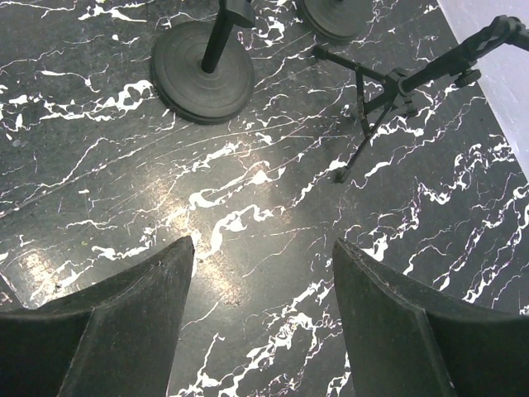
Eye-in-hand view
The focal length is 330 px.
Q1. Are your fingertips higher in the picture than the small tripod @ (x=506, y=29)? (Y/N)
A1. N.

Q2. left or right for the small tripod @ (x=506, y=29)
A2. It's right for the small tripod @ (x=506, y=29).

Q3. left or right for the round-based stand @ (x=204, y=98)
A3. It's left for the round-based stand @ (x=204, y=98).

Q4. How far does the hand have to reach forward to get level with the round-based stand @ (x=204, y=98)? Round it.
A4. 22 cm or so.

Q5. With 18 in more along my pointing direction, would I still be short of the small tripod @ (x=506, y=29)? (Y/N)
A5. N.

